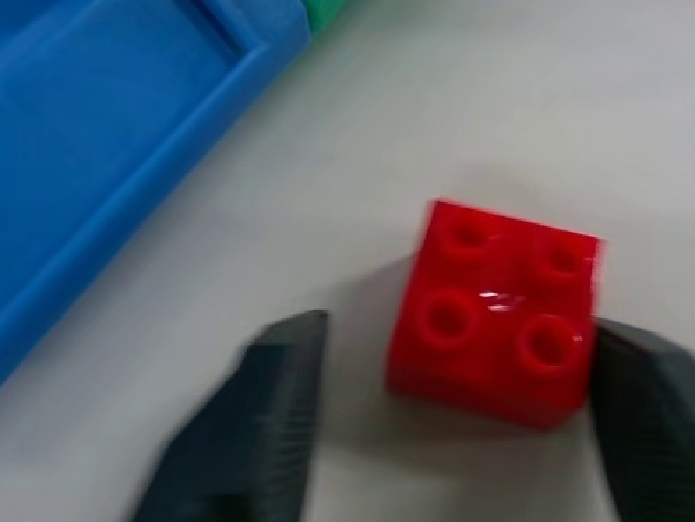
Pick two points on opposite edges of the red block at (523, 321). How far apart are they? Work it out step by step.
Real size ~ 3.3 cm
Edge pixels: (406, 293), (594, 339)
Size in the image = sqrt((594 - 406)**2 + (339 - 293)**2) = 194 px
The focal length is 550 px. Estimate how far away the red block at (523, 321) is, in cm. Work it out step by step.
Depth = focal length * real size / size in the image = 550 * 3.3 / 194 = 9.4 cm
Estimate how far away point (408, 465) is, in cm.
9.8
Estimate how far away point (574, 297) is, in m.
0.09
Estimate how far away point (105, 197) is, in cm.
8.5
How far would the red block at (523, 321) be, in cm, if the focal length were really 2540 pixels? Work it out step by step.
Depth = focal length * real size / size in the image = 2540 * 3.3 / 194 = 43.2 cm
